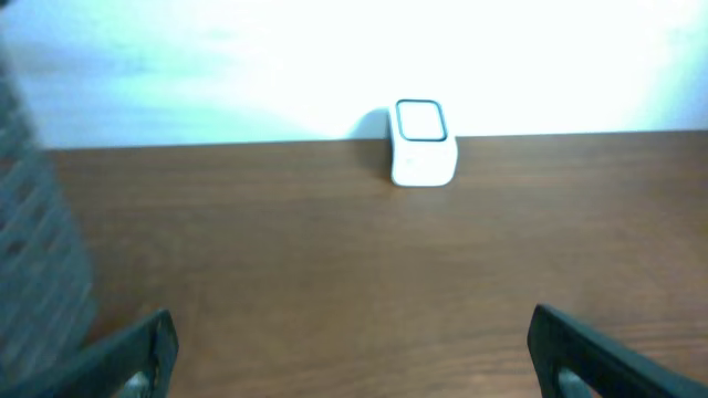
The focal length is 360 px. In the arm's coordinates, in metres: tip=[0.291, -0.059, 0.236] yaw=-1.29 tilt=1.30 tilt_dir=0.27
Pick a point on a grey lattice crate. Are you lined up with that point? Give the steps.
Grey lattice crate: at (48, 305)
Where the gripper would land, going straight down: below the image
Error right in the image ≈ -0.226 m
Error up in the image ≈ 0.098 m
Image right, in the arm's axes = (cos(yaw), sin(yaw)) = (cos(-1.29), sin(-1.29)) = (0.277, -0.961)
Image up, in the arm's axes = (-sin(yaw), cos(yaw)) = (0.961, 0.277)
Move = error right * image right + error up * image up = -0.226 * (0.277, -0.961) + 0.098 * (0.961, 0.277) = (0.032, 0.244) m
Target = tip + move = (0.291, -0.059) + (0.032, 0.244) = (0.323, 0.185) m
Length of the move = sqrt(0.032^2 + 0.244^2) = 0.246 m
Lined up (within 0.02 m)? 0.246 >= 0.02, so no
